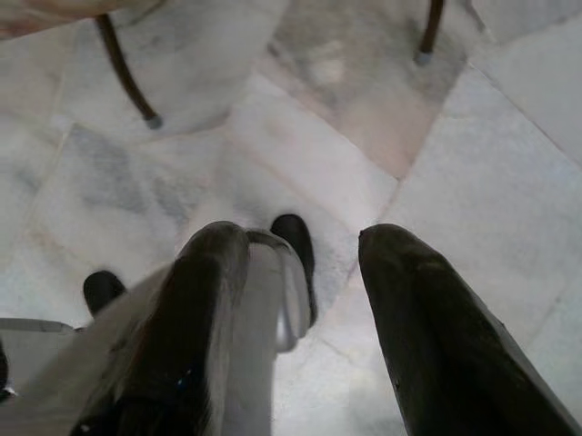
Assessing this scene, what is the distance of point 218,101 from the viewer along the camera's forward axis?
0.606m

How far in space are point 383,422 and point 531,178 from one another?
47.7cm

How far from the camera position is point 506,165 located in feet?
1.937

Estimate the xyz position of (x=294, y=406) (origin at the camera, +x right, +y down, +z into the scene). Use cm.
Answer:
(0.9, 33.9, 63.3)

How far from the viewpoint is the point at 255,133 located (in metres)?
0.606

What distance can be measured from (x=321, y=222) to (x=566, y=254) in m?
0.404

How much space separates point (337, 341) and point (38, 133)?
0.630 m

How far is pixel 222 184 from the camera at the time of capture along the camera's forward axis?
2.019ft

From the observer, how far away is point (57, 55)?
24.64 inches

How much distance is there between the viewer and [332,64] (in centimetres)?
59.3

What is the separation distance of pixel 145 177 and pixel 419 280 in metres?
0.623

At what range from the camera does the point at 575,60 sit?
0.569 metres

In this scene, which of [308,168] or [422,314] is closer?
[422,314]

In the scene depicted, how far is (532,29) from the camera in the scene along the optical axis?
56.8cm

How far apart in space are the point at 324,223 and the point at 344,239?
0.042 metres

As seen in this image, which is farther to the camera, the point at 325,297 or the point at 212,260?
the point at 325,297

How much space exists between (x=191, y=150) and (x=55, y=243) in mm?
293

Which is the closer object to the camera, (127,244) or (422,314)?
(422,314)

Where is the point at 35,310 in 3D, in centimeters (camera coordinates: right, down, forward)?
(-45.0, 17.5, 64.7)

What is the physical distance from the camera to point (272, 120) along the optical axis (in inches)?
23.77

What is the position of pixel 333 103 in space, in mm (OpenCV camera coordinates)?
(72, -178, 596)
